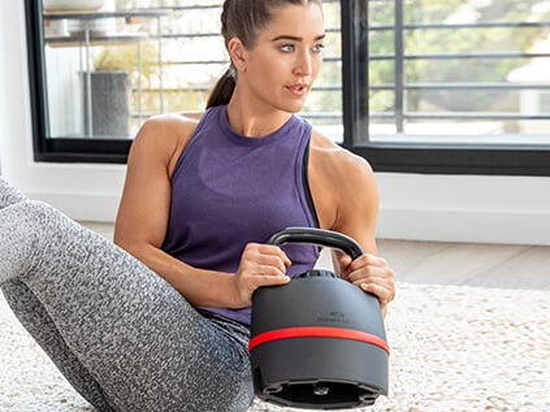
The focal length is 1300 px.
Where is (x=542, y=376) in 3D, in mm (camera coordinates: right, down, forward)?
(435, 278, 2155)

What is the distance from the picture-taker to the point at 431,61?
146 inches

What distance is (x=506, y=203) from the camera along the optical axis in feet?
11.4

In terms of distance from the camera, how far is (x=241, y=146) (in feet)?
5.61

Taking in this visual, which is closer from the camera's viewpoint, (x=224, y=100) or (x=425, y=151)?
(x=224, y=100)

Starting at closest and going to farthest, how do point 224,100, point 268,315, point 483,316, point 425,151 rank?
point 268,315 < point 224,100 < point 483,316 < point 425,151

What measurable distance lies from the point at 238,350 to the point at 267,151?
0.26 m

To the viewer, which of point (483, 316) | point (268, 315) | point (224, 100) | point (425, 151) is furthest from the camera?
point (425, 151)

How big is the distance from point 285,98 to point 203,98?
221 centimetres

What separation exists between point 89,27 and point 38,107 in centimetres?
28

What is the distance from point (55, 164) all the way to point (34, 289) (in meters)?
2.46

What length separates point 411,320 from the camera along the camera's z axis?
254cm

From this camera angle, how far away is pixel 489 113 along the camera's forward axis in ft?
12.2

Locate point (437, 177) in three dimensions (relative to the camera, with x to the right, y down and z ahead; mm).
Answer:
(434, -77, 3524)

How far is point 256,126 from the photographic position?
172 cm

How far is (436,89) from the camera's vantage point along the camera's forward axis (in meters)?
3.73

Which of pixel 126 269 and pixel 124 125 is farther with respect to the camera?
pixel 124 125

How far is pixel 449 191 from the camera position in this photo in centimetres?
351

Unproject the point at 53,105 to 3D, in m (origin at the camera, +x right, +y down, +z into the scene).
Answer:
(-0.67, -0.31, 3.95)

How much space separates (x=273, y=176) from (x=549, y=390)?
0.66 meters

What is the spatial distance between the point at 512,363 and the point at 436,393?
0.75 ft

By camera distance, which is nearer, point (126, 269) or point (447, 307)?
point (126, 269)

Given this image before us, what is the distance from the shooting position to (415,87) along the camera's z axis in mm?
3703
